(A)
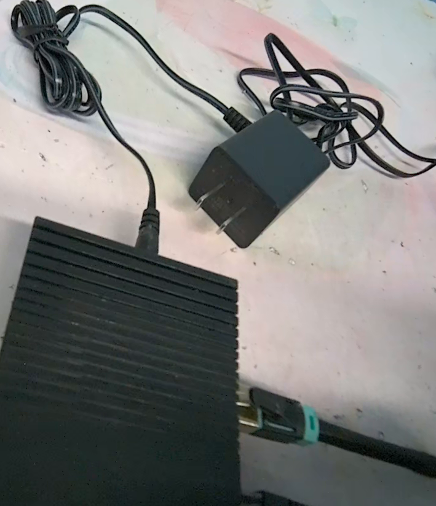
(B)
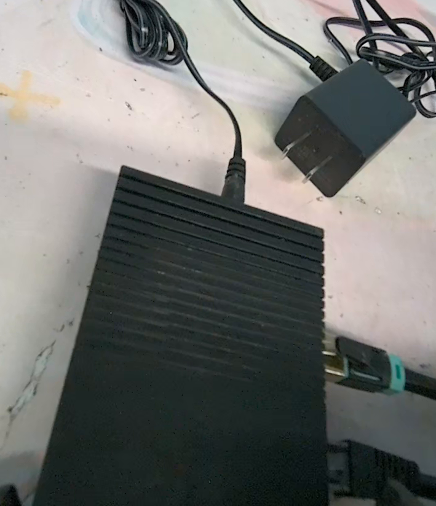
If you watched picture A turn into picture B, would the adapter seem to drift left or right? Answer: right
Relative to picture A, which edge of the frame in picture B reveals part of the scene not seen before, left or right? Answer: left
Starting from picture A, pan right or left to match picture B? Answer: left
